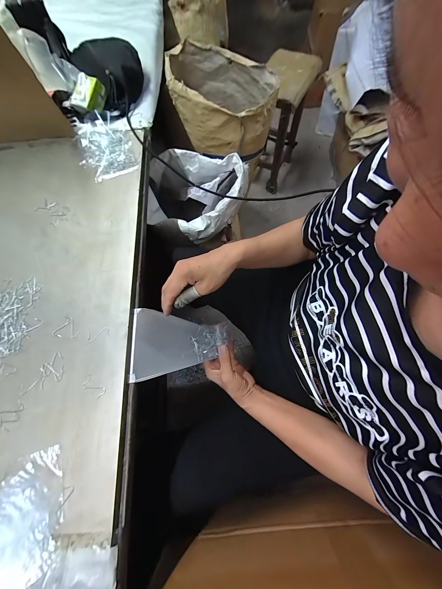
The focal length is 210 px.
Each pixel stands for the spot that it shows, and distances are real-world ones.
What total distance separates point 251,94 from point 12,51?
79.2cm

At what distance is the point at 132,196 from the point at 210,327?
0.320 meters

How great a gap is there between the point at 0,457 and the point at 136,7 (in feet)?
4.792

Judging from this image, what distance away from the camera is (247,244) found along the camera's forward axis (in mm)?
349

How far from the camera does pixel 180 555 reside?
358mm

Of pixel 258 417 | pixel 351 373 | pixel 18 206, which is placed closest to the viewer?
pixel 351 373

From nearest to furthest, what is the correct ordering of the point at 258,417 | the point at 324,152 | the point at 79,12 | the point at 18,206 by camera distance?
the point at 258,417 → the point at 18,206 → the point at 79,12 → the point at 324,152

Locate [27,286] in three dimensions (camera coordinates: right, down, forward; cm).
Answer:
(-34.4, -1.4, 37.9)

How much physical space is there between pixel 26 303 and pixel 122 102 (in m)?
0.540

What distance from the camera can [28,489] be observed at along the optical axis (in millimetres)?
277

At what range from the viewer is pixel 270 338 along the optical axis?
1.583 feet

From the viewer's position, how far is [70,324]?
0.353m

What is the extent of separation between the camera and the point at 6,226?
1.385 feet

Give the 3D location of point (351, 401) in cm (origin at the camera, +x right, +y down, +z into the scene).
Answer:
(15.4, 12.5, 25.1)

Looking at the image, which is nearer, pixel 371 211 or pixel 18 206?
pixel 371 211

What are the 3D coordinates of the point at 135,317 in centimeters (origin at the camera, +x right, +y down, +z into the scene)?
(-14.4, 3.9, 36.1)

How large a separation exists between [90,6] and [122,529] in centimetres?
156.6

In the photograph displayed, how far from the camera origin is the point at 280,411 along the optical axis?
0.373 m

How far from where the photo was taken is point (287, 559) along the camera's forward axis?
0.316 meters

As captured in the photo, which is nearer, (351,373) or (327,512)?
(351,373)

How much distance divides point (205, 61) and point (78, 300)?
3.323 ft

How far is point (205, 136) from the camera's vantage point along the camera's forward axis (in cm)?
74.7
